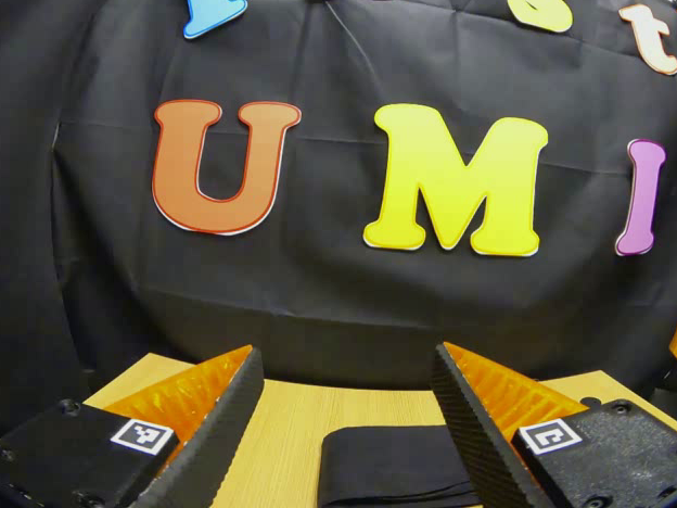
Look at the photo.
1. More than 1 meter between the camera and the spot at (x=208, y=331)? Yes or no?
No.
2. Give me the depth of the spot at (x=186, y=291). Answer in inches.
22.5 inches.
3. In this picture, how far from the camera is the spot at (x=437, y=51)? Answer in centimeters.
46.5 centimeters.
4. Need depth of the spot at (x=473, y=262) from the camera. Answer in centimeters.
53.9 centimeters.
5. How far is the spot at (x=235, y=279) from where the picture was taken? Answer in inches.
22.3 inches.
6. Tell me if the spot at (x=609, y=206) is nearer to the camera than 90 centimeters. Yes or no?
Yes.
